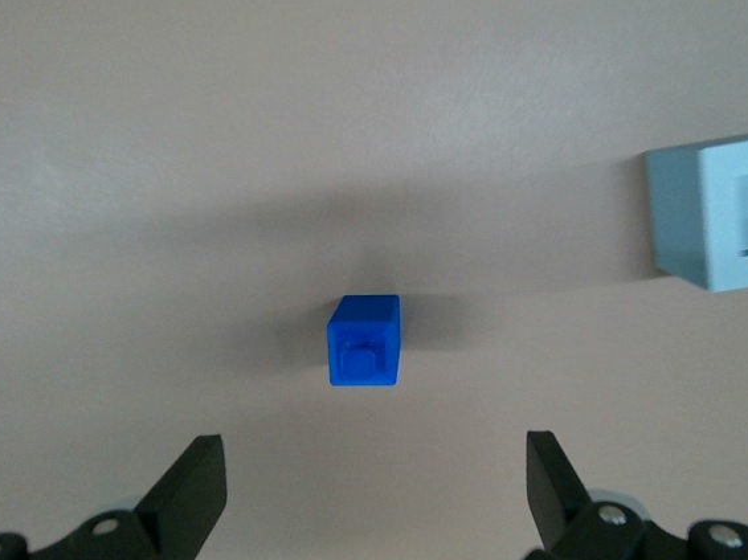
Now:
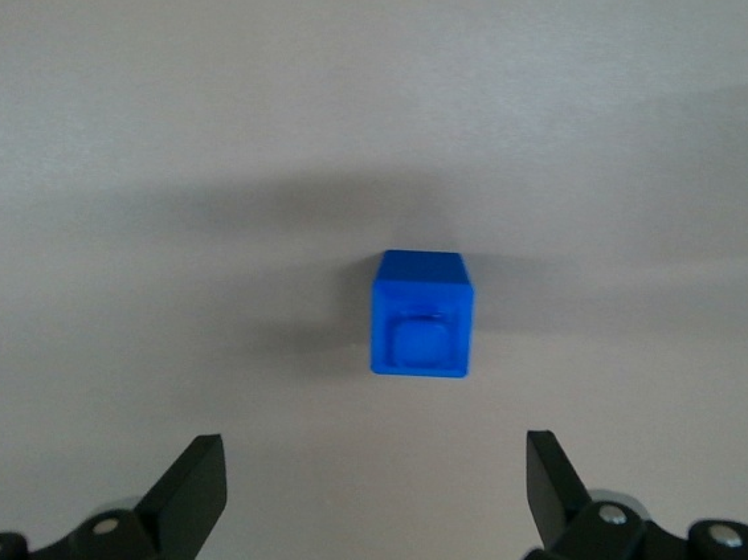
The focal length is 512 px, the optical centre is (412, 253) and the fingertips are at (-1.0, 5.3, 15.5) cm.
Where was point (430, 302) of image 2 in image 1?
[366, 335]
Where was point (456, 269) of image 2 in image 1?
[386, 311]
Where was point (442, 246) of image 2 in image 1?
[384, 290]
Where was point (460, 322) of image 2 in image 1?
[387, 348]
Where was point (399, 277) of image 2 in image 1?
[345, 319]
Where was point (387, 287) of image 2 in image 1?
[336, 326]
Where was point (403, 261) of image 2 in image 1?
[351, 304]
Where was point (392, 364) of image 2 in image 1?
[344, 378]
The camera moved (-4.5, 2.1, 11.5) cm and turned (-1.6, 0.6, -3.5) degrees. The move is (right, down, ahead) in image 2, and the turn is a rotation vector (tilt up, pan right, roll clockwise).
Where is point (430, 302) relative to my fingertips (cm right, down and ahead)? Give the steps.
Match in image 1: (366, 335)
Lens distortion: small
Corrected for the turn = (366, 335) rotated by (1.6, -0.6, 3.5) degrees = (356, 317)
Shift in x = 356 - 430 = -74 px
Pixels from centre = 356 - 412 = -56 px
Depth = (focal length × move right - pixels from centre × move ahead) / shift = (512 × (-4.5) - (-56) × 11.5) / (-74) = (-2304 - (-644)) / (-74) = -1660 / (-74) = 22.4 cm
Right of the camera = (x - centre x) × depth / focal length = (430 - 412) × 22.4 / 512 = 0.8 cm
Down from the camera = (y - centre y) × depth / focal length = (302 - 253) × 22.4 / 512 = 2.1 cm
Offset = (right, down, depth) - fingertips = (0.8, 2.1, 22.4) - (-1.0, 5.3, 15.5) = (1.8, -3.2, 6.9) cm
Between the fingers? no
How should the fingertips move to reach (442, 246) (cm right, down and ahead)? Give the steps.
Match in image 1: (384, 290)
Lens distortion: small
Corrected for the turn = (384, 290) rotated by (1.6, -0.6, 3.5) degrees = (377, 274)
Shift in x = 377 - 442 = -65 px
Pixels from centre = 377 - 412 = -35 px
Depth = (focal length × move right - pixels from centre × move ahead) / shift = (512 × (-4.5) - (-35) × 11.5) / (-65) = (-2304 - (-402.5)) / (-65) = -1901.5 / (-65) = 29.3 cm
Right of the camera = (x - centre x) × depth / focal length = (442 - 412) × 29.3 / 512 = 1.7 cm
Down from the camera = (y - centre y) × depth / focal length = (246 - 253) × 29.3 / 512 = -0.4 cm
Offset = (right, down, depth) - fingertips = (1.7, -0.4, 29.3) - (-1.0, 5.3, 15.5) = (2.7, -5.7, 13.8) cm
Between the fingers? no
